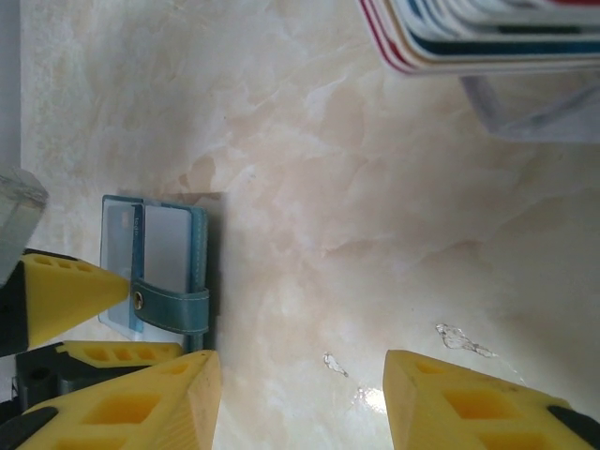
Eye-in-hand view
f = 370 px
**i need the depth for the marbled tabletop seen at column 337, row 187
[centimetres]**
15 cm

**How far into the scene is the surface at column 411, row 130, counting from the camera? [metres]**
0.12 m

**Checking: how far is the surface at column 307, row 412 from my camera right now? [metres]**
0.16 m

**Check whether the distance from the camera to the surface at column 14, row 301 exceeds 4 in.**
Yep

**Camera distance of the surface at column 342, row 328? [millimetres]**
144 mm

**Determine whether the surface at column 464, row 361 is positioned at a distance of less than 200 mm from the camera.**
Yep

